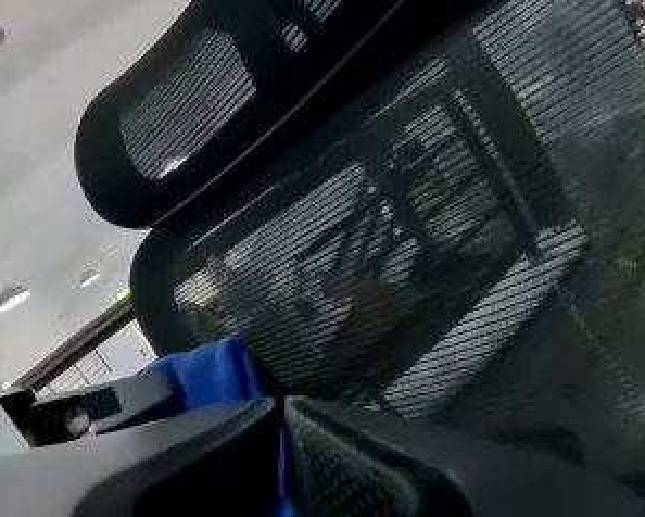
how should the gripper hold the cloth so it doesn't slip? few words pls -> Pinch a thick fold firmly
Depth comparison between the spot at pixel x=363, y=263 and the spot at pixel x=454, y=77: which is farther? -> The spot at pixel x=363, y=263.
How far away does the blue cloth at x=207, y=374 sit from the point where this was shot? -> Approx. 22.3 cm.
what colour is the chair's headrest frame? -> The headrest frame is black.
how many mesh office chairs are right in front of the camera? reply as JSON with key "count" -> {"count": 1}
